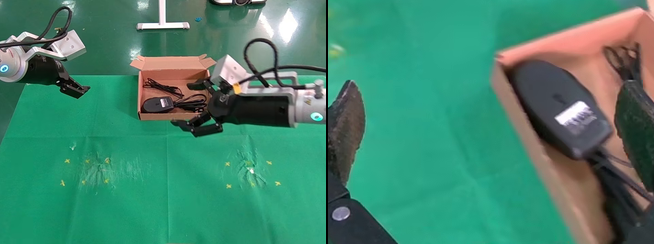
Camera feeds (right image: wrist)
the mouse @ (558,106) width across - 5.7 cm
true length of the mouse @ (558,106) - 10.0 cm
